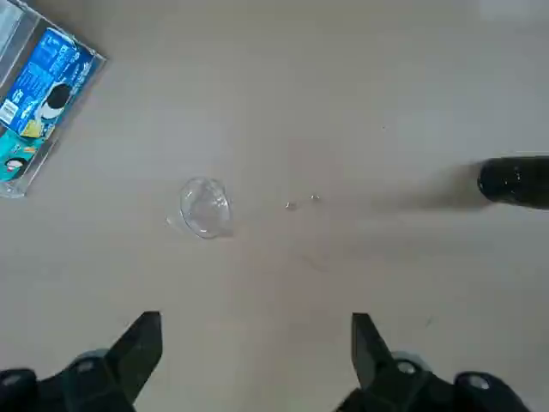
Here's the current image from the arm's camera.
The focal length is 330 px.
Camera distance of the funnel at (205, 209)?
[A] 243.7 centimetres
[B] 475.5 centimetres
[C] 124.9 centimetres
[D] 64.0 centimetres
D
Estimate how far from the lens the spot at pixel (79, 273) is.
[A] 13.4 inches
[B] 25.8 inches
B
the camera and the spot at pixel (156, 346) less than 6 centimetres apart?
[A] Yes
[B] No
B
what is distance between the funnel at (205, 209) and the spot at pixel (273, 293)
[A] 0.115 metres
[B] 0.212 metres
B
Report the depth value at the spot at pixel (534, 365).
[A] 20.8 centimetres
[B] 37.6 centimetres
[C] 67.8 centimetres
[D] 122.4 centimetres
C
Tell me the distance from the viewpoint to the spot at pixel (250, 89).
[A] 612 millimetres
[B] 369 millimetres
A
